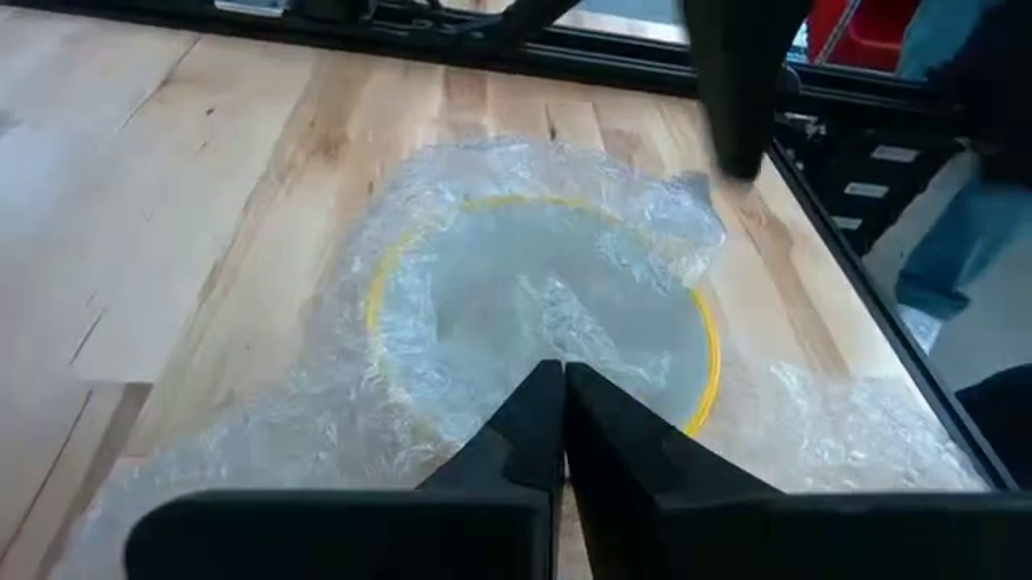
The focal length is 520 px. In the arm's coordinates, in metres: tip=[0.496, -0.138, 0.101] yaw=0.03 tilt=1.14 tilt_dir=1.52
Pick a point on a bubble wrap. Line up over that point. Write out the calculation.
Bubble wrap: pixel (549, 314)
Where the gripper would land: (501, 557)
Offset right in the image ≈ -0.002 m
Offset up in the image ≈ 0.022 m
Image right, in the arm's axes = (cos(yaw), sin(yaw)) = (cos(0.03), sin(0.03)) = (1.000, 0.030)
Image up, in the arm's axes = (-sin(yaw), cos(yaw)) = (-0.030, 1.000)
Move = offset right × image right + offset up × image up = -0.002 × (1.000, 0.030) + 0.022 × (-0.030, 1.000) = (-0.003, 0.022) m
Goal = tip + move = (0.496, -0.138) + (-0.003, 0.022) = (0.493, -0.116) m
Length of the move = √((-0.003)² + 0.022²) = 0.022 m
Already lined up (within 0.02 m)? 0.022 ≥ 0.02, so no
